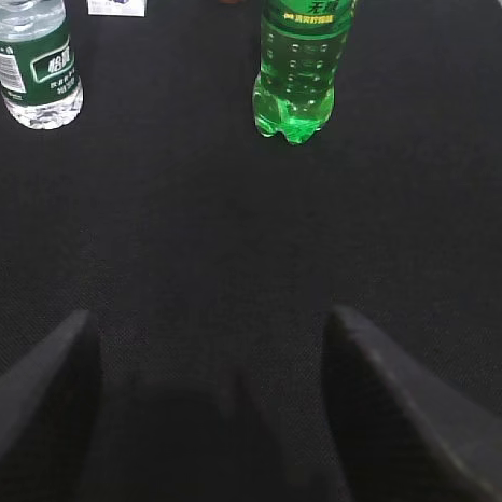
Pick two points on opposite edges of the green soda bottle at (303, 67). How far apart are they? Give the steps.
Physical size ≈ 5.0 cm
Edges: (260, 59), (335, 74)
Apparent size = √((335 − 260)² + (74 − 59)²) = 76 px
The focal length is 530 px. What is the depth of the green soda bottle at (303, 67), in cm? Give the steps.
Depth = focal length × physical size ÷ apparent size = 530 × 5.0 ÷ 76 = 34.9 cm
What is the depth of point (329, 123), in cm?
40.0
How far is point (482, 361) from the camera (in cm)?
28.5
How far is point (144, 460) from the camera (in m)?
0.248
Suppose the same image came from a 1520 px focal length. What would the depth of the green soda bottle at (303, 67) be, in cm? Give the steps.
Depth = focal length × physical size ÷ apparent size = 1520 × 5.0 ÷ 76 = 100.0 cm
